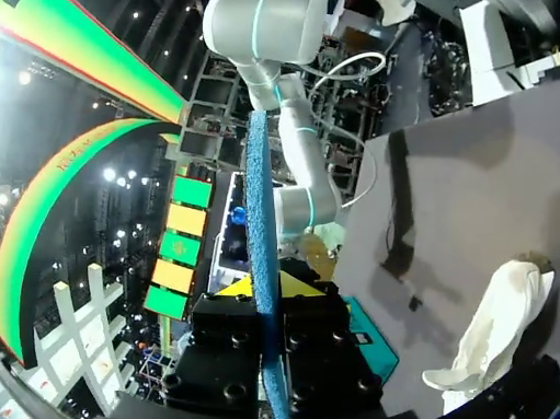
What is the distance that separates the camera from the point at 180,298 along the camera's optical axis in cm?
645.1

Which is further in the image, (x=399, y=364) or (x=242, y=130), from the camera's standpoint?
(x=242, y=130)

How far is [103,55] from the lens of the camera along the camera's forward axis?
8.510 ft

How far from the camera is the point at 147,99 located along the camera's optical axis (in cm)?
432.3

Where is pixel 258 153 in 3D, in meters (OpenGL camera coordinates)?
(-0.008, 0.021, -0.085)

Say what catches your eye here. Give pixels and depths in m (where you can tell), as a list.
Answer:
- shoe [498, 333]
- insole [259, 255]: 0.083 m

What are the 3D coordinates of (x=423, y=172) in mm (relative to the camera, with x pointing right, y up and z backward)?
(383, 91, -528)

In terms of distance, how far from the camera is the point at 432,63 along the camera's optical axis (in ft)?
3.96

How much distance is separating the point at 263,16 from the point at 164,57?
22.024 ft

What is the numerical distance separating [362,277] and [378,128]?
84.86 inches

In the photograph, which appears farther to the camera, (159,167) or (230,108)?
(159,167)

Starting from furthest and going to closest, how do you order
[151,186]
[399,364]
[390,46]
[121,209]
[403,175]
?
[151,186], [121,209], [390,46], [403,175], [399,364]

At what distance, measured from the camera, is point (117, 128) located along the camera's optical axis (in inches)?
160.06

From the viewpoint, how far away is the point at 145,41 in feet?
13.16

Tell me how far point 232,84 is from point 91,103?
3.93 m

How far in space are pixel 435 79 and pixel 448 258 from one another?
1.57 m

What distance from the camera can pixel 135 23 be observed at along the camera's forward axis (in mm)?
3378

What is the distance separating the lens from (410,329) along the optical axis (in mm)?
434
